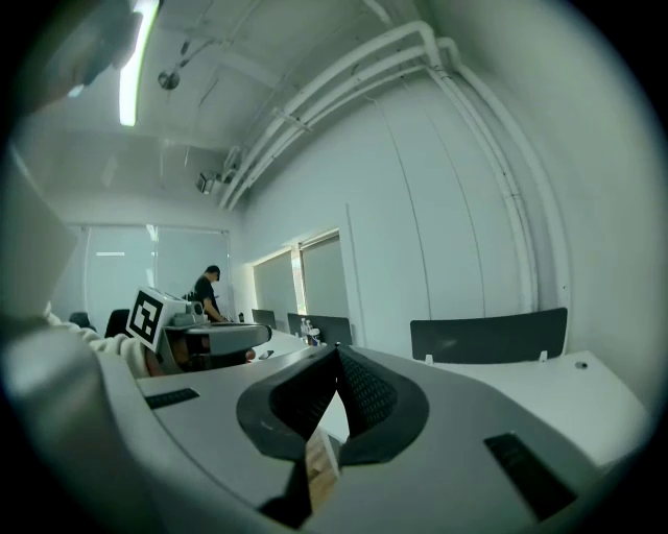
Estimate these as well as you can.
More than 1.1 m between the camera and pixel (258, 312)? yes
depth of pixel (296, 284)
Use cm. 182.7
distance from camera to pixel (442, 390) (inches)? 1.8
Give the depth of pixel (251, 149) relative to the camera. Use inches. 58.2
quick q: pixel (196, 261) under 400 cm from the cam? yes
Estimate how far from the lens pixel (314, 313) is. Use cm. 164.3
